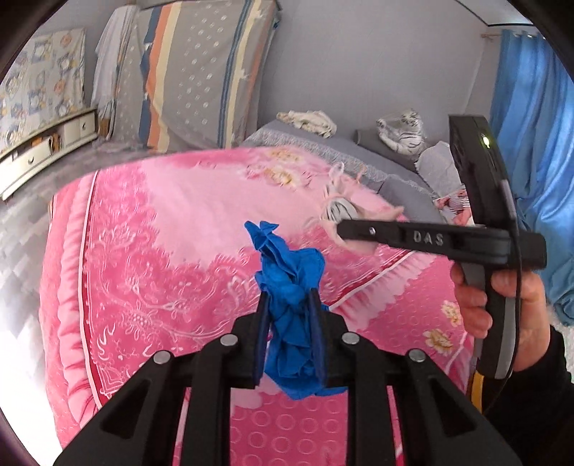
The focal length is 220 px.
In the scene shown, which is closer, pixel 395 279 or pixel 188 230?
pixel 188 230

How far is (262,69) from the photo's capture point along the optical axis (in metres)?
1.51

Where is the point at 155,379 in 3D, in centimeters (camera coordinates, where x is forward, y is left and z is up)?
(5.2, 4.3, -4.4)

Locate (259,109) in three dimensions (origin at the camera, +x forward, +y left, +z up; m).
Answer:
(2.004, 0.297, 1.408)

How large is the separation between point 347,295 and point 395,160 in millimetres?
2071

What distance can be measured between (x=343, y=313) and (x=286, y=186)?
30.6 cm

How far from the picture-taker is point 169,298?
0.21 meters

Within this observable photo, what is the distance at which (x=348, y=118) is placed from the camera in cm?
197.6

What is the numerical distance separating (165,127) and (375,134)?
2.09 meters

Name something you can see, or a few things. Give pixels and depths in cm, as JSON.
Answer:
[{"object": "pink blanket", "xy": [143, 232], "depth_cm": 26.1}, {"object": "blue glove wad", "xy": [290, 294], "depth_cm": 11.7}]

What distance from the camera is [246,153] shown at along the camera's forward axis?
57.0cm

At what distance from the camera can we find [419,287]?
31.6 centimetres

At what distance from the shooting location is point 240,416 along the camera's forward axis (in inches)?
5.47

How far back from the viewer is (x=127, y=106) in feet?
5.00

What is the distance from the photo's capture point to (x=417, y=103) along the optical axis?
5.651ft

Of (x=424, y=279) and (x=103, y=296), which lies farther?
(x=424, y=279)

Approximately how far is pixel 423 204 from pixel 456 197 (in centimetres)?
28.8

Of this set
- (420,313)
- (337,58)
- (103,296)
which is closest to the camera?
(103,296)
